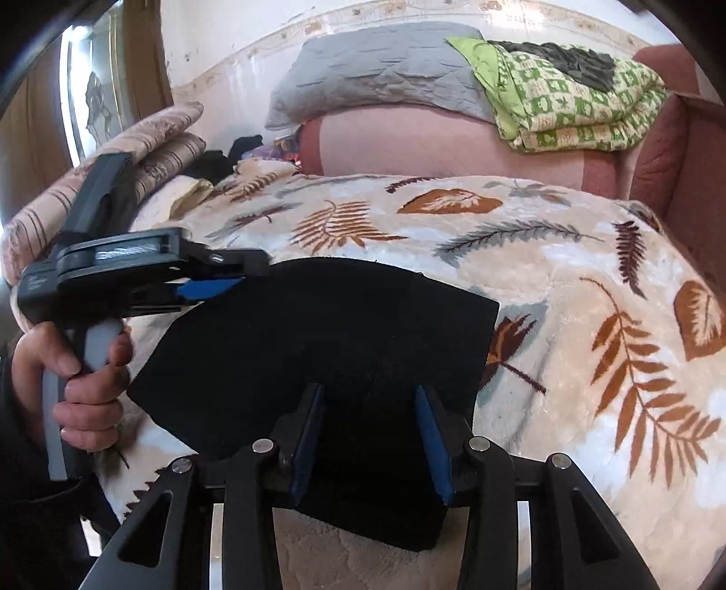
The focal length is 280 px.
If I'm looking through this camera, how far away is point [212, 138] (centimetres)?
~97.2cm

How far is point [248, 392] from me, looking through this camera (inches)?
~5.2in

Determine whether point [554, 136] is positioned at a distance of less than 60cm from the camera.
Yes

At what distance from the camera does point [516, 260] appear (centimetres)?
~23.5cm

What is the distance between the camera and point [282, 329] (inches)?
~6.0in

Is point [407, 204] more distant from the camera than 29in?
No

